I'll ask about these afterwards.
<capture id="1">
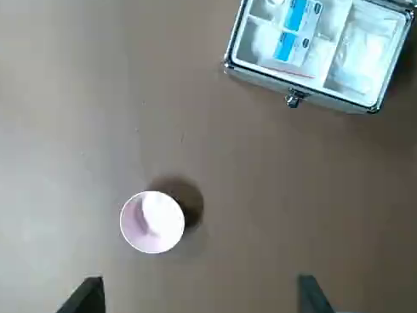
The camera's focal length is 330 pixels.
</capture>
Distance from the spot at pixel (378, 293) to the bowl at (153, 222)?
48.6 cm
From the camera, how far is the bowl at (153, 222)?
65.5 cm
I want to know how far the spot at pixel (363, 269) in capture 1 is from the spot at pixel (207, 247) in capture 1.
31.8 cm
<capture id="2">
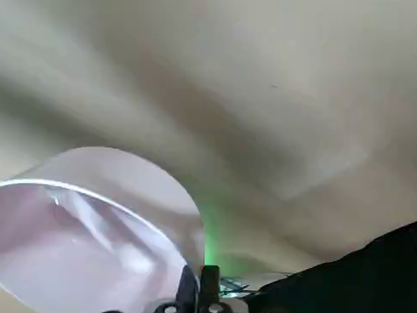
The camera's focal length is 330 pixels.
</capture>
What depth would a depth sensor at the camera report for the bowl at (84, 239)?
21.0 cm
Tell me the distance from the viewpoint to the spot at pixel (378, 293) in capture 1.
65.6 cm
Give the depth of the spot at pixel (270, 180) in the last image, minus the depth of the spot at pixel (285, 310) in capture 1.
-11.2 cm
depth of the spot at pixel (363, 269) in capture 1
65.1 cm
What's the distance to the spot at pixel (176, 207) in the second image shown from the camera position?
15.4 cm
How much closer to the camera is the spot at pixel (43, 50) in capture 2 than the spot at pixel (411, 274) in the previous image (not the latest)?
28.9 cm
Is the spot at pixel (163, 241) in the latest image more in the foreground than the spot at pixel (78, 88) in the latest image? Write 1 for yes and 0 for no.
1
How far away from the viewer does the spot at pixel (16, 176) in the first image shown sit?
65.6 cm
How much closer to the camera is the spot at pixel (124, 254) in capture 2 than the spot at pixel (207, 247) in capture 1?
44.5 cm
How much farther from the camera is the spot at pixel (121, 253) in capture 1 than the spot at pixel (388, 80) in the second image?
26.4 cm
